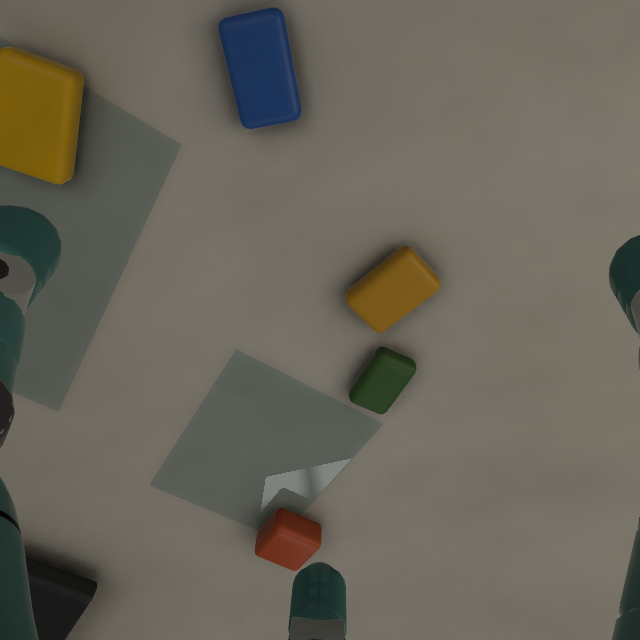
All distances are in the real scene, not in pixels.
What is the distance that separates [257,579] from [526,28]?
1.791 ft

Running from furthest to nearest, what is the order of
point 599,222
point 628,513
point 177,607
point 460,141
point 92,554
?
point 177,607 → point 92,554 → point 628,513 → point 599,222 → point 460,141

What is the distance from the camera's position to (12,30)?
30.1 cm

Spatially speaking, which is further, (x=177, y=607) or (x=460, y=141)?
(x=177, y=607)

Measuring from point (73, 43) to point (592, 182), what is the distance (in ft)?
1.083

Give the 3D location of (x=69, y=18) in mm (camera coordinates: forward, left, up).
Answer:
(297, 144, 173)

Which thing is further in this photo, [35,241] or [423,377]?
[423,377]

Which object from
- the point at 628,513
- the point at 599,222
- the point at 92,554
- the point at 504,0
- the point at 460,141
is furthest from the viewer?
the point at 92,554

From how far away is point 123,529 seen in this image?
1.705ft

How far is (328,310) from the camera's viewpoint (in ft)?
1.270

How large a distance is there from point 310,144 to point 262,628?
1.790 ft

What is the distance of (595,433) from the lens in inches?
17.27

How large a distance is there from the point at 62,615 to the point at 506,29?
0.651 m

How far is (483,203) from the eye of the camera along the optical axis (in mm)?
343

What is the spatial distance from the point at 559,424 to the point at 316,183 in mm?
286

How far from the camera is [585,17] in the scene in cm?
28.9

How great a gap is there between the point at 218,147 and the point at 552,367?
298mm

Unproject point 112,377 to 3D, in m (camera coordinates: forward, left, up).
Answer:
(0.425, 0.170, -0.047)

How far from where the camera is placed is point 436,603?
0.565 meters

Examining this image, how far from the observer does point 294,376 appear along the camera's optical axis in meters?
0.419

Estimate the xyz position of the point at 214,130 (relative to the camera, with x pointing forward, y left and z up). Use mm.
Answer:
(325, 66, 119)

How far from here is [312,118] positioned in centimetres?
32.0

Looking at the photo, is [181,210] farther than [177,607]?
No
